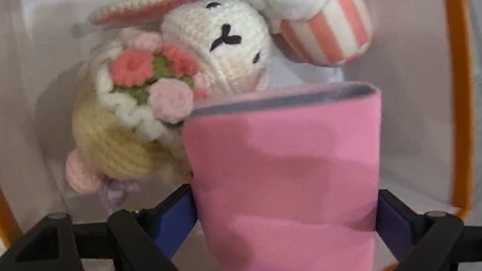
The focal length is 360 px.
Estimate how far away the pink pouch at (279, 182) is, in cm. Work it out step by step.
Physical span ≈ 6.3 cm
Endpoints: (193, 180), (378, 185)
Apparent span = √((378 - 193)² + (185 - 180)²) = 185 px
Depth = focal length × physical span / apparent span = 360 × 6.3 / 185 = 12.3 cm
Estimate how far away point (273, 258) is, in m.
0.115
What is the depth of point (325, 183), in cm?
11.4
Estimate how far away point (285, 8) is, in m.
0.167
